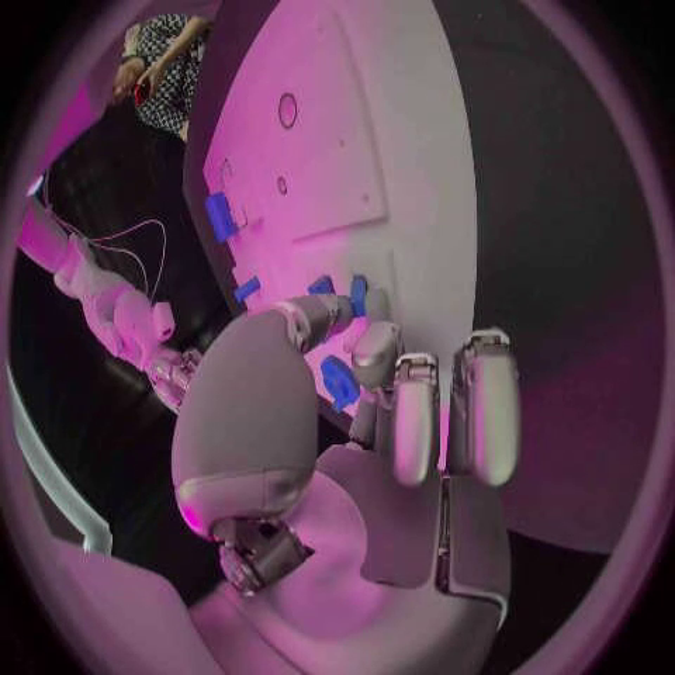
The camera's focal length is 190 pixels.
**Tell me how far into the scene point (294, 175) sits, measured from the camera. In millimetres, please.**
The z-distance from the camera to point (294, 175) is 124 mm.

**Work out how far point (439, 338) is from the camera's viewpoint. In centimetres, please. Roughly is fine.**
From where the picture was taken, point (439, 338) is about 12 cm away.

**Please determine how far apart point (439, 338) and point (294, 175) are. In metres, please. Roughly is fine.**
The 3D distance between point (439, 338) and point (294, 175) comes to 0.14 m.

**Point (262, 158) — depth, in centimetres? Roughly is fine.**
Point (262, 158) has a depth from the camera of 14 cm.

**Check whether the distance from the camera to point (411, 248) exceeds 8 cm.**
yep

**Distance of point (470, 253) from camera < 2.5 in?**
nope

